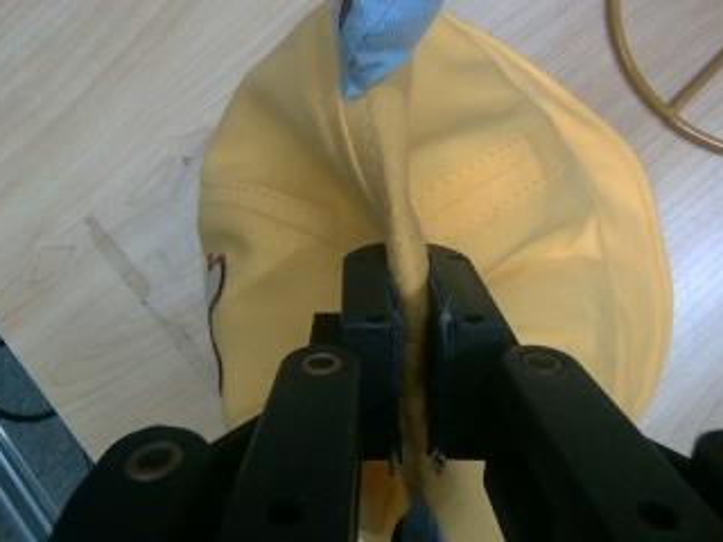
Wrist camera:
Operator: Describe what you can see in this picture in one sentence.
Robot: A black gripper is pinching the fabric of a yellow cap above a light wood-grain table, with part of a curved yellowish-brown object near the top right corner.
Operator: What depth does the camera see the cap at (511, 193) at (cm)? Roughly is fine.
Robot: ~14 centimeters
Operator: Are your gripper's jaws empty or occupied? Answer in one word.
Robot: Occupied
